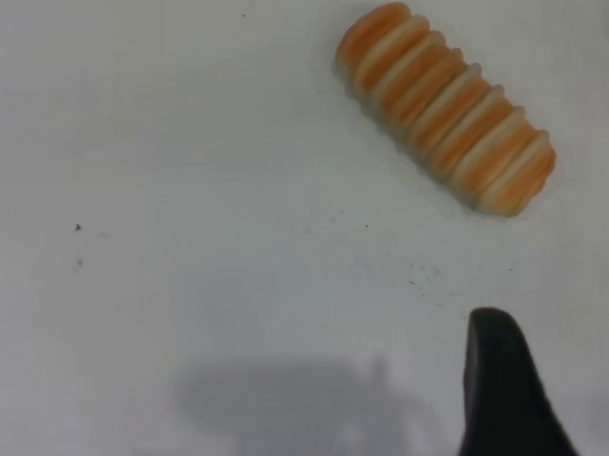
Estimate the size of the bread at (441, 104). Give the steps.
Real span: about 13.0 cm
Edge pixels: (355, 23), (535, 193)
Span in the image = sqrt((535 - 355)^2 + (193 - 23)^2) = 248 px
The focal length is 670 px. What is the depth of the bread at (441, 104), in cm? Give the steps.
Depth = focal length * real span / span in the image = 670 * 13.0 / 248 = 35.1 cm
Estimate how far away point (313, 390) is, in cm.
33.2
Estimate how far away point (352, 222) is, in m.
0.364
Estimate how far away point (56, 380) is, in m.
0.322
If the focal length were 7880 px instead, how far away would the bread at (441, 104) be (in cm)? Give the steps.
Depth = focal length * real span / span in the image = 7880 * 13.0 / 248 = 413.1 cm
